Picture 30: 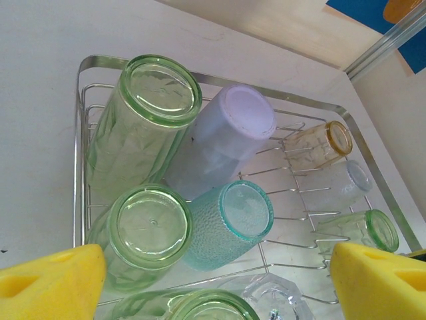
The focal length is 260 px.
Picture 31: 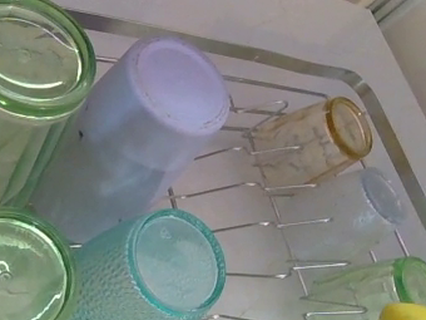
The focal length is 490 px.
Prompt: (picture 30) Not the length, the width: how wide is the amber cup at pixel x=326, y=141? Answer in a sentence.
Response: The amber cup at pixel x=326, y=141 has a width of 6.5 centimeters.

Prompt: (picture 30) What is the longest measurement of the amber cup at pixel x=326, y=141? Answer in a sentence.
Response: At full length, the amber cup at pixel x=326, y=141 measures close to 11.1 centimeters.

